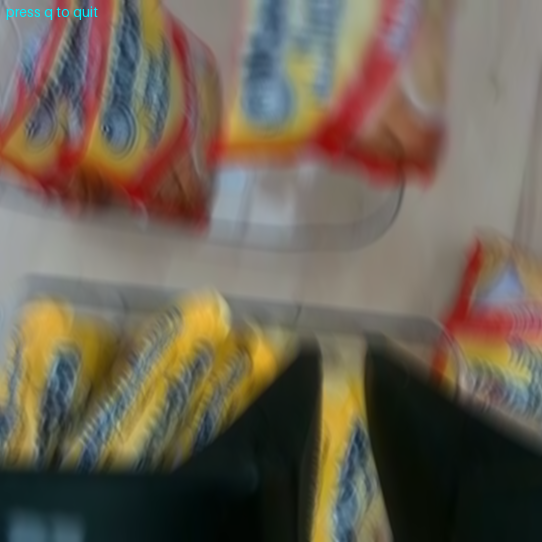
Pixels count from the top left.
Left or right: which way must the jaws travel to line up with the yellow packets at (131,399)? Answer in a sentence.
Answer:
To line up with the yellow packets at (131,399), the gripper must shift left.
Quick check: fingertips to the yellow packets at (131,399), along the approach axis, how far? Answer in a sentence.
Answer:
The approach depth from the fingertips to the yellow packets at (131,399) is about 3.9 inches.
